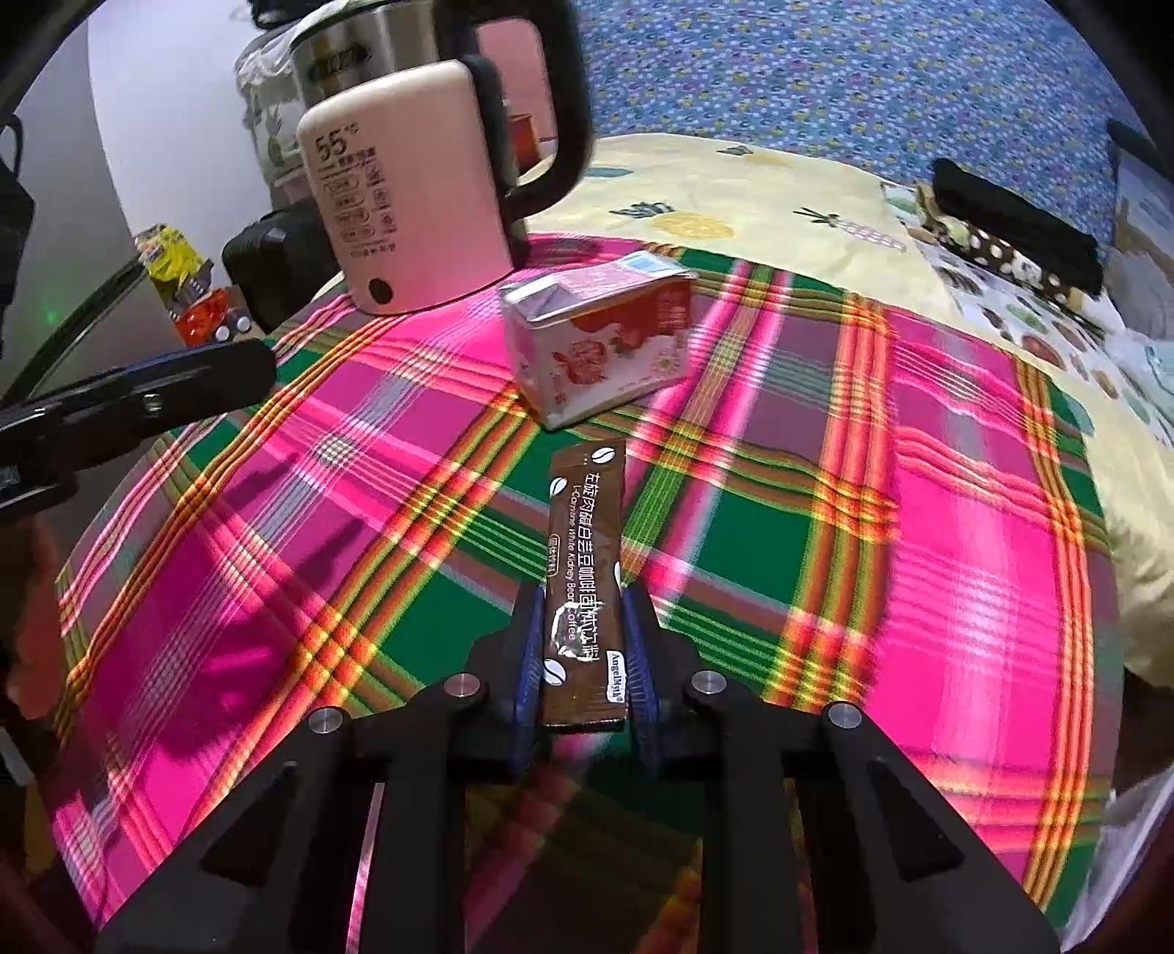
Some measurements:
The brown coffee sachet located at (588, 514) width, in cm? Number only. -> 2.0
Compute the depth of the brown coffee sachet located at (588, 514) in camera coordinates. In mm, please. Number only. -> 136
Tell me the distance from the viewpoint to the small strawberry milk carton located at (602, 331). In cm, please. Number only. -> 16.6
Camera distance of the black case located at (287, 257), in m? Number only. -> 0.644
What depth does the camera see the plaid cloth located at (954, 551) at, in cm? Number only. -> 13.0
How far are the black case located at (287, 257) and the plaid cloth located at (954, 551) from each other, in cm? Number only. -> 97.5
